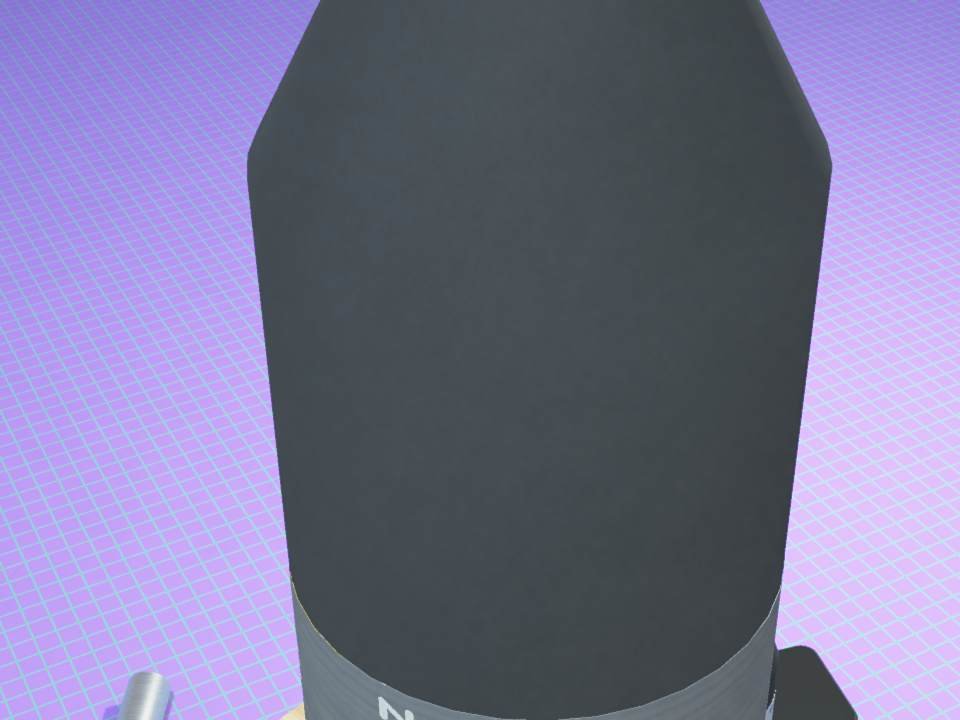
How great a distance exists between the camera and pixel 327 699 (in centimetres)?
28.1

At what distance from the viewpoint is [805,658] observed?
1034mm

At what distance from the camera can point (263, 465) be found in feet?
3.99

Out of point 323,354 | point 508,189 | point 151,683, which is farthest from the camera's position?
point 151,683

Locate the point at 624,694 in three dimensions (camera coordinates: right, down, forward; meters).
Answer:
(0.023, 0.052, 0.256)

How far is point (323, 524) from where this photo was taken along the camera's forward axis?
25.4 cm

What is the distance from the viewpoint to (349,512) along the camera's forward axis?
246mm

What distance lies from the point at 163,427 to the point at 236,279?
8.48 inches

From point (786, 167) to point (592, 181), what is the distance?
32 millimetres

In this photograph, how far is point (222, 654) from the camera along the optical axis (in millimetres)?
1055

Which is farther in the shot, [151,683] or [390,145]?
[151,683]

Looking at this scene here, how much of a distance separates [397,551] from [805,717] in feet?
2.63

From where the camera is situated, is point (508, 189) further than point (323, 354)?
No

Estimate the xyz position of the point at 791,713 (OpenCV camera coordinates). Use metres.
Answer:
(0.190, 0.216, 0.996)

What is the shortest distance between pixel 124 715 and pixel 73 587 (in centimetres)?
15.5

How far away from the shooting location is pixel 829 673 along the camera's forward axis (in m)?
1.02

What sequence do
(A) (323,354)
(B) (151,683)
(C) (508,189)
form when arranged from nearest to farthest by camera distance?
(C) (508,189) → (A) (323,354) → (B) (151,683)

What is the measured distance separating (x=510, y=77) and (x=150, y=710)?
33.05 inches

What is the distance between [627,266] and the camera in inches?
8.35

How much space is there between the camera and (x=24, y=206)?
1.54 meters

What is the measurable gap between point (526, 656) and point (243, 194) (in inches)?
52.87

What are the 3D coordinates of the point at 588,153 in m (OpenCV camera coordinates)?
(0.014, -0.027, 0.210)
